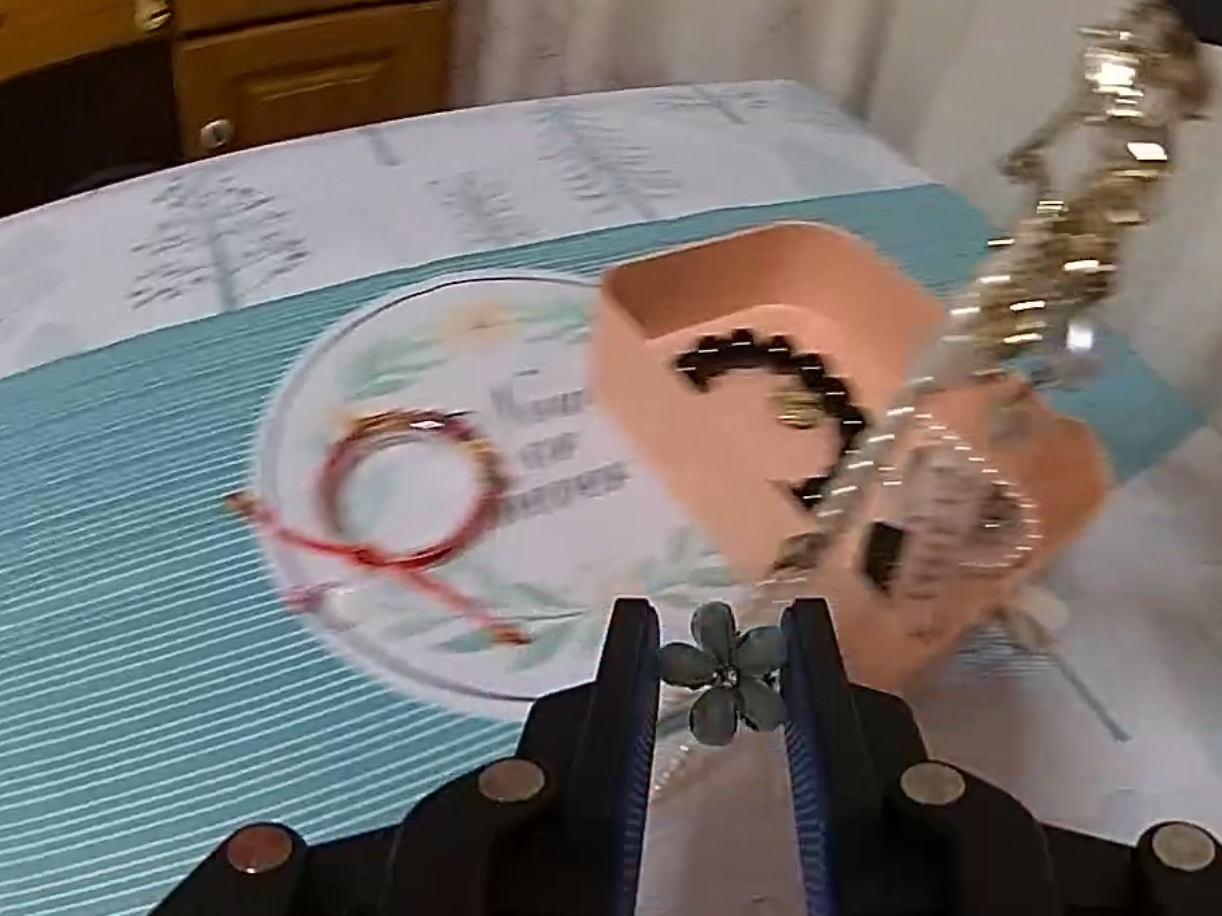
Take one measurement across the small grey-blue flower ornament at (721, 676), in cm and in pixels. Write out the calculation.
Actual size ≈ 2.3 cm
Edges: (721, 602), (721, 745)
Apparent size = 745 - 602 = 143 px
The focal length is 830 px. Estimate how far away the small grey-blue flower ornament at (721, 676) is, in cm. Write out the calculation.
Distance = focal length * actual size / apparent size = 830 * 2.3 / 143 = 13.3 cm
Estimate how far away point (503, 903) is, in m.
0.066
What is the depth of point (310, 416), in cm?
27.8
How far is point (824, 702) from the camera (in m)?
0.096
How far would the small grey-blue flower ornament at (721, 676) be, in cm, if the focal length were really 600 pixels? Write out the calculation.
Distance = focal length * actual size / apparent size = 600 * 2.3 / 143 = 9.7 cm
